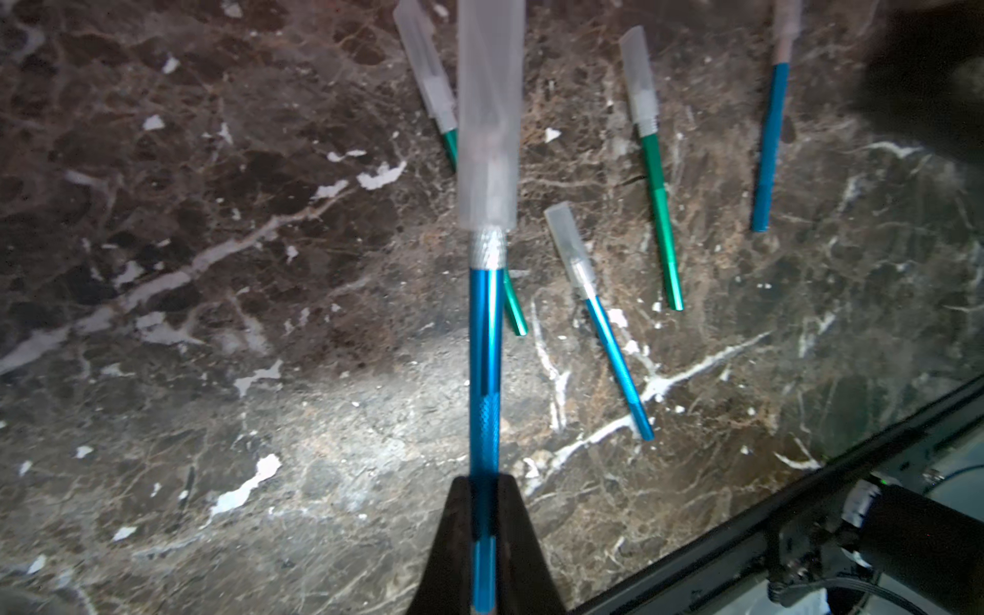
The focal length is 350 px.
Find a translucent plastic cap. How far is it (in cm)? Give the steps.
Location: (561, 225)
Opposite edges: (555, 204), (590, 298)
Size in the image = √((590 - 555)² + (298 - 204)²) = 100 px
Real size ≈ 4.8 cm
Distance = focal length × real size / size in the image = 350 × 4.8 / 100 = 16.8 cm
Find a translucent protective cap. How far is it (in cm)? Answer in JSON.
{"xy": [415, 26], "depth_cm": 14.6}
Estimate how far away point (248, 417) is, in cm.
14.3
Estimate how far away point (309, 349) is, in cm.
14.8
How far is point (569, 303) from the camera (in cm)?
18.6
